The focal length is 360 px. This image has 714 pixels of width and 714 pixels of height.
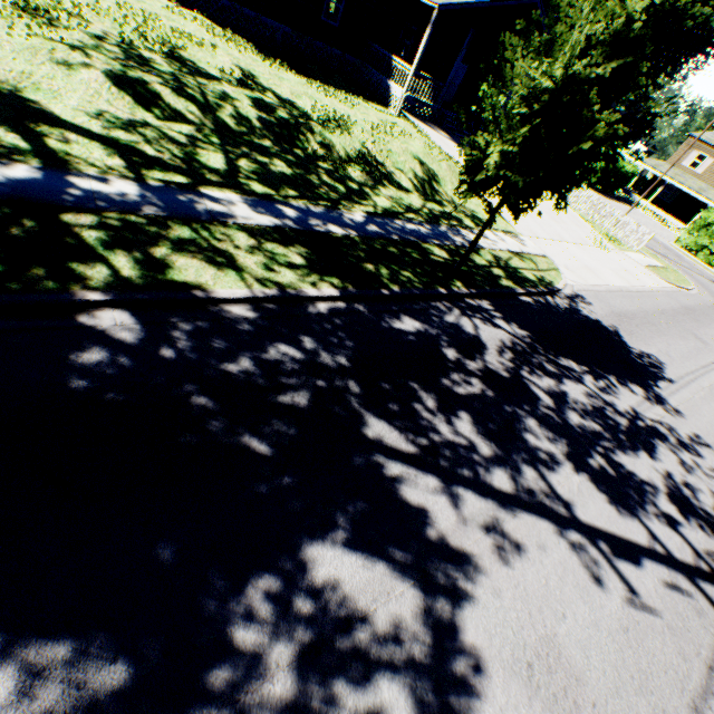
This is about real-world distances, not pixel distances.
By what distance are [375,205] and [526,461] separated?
8.17 m

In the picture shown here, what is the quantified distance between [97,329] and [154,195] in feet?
11.1

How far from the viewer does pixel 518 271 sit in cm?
1116

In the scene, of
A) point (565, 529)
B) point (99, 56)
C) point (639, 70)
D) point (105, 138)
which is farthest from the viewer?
point (99, 56)

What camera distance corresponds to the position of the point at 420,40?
70.7 feet

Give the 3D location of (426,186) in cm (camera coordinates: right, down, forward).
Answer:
(263, -642, 1347)

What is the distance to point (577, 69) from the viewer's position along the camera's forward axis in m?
5.61

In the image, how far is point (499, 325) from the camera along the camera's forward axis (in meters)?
8.43

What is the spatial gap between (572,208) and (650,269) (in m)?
7.28

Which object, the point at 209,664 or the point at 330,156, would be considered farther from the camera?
the point at 330,156

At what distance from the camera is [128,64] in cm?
913

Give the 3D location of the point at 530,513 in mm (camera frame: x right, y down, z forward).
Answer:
(2384, 2154, 4906)

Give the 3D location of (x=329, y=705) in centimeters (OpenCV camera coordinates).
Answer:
(-22, 275, 281)

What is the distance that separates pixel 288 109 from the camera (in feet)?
38.6

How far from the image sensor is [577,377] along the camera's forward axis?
8.12m

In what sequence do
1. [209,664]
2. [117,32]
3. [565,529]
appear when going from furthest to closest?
[117,32], [565,529], [209,664]

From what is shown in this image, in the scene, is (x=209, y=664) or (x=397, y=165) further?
(x=397, y=165)

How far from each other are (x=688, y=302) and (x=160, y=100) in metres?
23.9

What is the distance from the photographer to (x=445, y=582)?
382 centimetres

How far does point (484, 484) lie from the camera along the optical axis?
4949 millimetres

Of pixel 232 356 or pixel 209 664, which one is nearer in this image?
pixel 209 664

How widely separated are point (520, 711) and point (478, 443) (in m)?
2.93

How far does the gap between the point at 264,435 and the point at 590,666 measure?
4306mm
